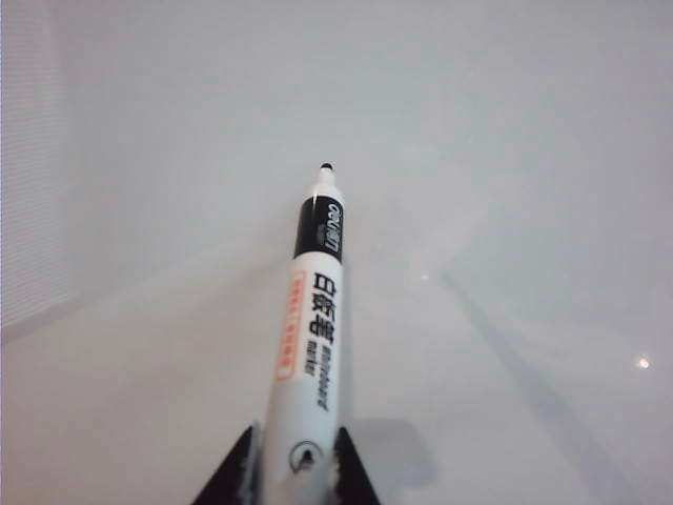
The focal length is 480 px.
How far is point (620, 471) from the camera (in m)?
0.20
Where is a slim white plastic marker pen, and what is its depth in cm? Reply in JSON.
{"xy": [300, 430], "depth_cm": 9.1}
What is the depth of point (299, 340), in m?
0.11
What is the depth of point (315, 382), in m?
0.10
